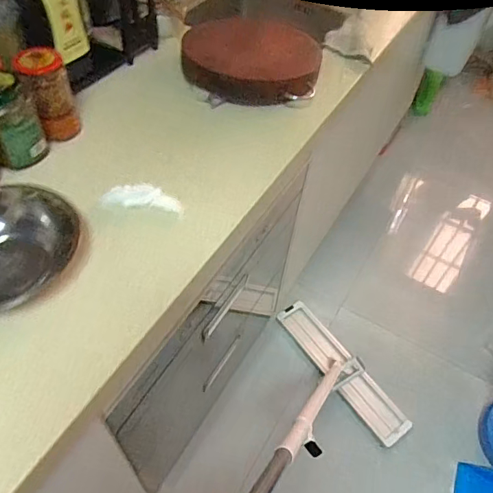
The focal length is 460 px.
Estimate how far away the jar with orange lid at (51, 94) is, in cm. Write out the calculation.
Edges: (30, 48), (73, 138)
Real span ≈ 14.7 cm
Apparent span = √((73 − 30)² + (138 − 48)²) = 100 px
Distance = focal length × real span ÷ apparent span = 460 × 14.7 ÷ 100 = 67.6 cm
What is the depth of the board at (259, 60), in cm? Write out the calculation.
Edges: (180, 52), (320, 68)
Real span ≈ 26.8 cm
Apparent span = √((320 − 180)² + (68 − 52)²) = 141 px
Distance = focal length × real span ÷ apparent span = 460 × 26.8 ÷ 141 = 87.4 cm
